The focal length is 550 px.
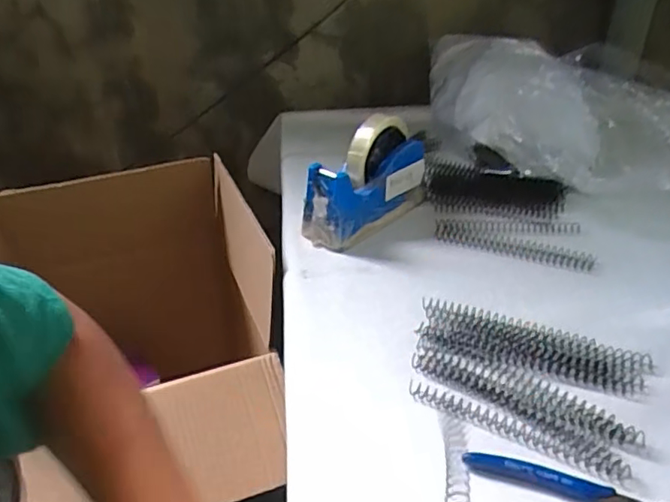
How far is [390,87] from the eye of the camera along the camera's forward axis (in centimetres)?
107.1

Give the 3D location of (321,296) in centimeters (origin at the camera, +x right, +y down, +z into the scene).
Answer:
(-1.6, 4.5, 55.3)

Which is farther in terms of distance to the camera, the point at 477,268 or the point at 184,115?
the point at 184,115

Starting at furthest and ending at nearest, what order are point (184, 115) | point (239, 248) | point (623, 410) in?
1. point (184, 115)
2. point (239, 248)
3. point (623, 410)

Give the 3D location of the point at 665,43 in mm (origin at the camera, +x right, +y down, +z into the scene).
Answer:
(608, -387, 1119)

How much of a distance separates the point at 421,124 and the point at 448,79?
0.353 feet

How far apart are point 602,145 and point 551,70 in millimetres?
126

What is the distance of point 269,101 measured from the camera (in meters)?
0.988

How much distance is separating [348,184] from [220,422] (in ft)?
0.974

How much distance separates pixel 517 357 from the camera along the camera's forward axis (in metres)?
0.481

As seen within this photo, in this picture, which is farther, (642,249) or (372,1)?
(372,1)

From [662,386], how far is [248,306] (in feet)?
1.436

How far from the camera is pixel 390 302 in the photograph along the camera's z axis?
0.539m

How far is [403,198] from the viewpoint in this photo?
2.181ft

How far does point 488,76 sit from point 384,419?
0.449 meters

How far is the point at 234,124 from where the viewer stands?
1.047 metres

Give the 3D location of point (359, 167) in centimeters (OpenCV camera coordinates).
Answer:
(2.5, -9.2, 62.2)

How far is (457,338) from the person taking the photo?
0.497 metres

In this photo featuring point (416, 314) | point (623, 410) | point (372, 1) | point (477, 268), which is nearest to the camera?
point (623, 410)

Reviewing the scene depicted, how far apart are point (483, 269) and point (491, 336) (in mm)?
103

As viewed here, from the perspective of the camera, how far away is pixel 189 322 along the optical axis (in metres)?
0.906

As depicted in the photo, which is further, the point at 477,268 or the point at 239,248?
the point at 239,248

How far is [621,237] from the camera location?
616 mm
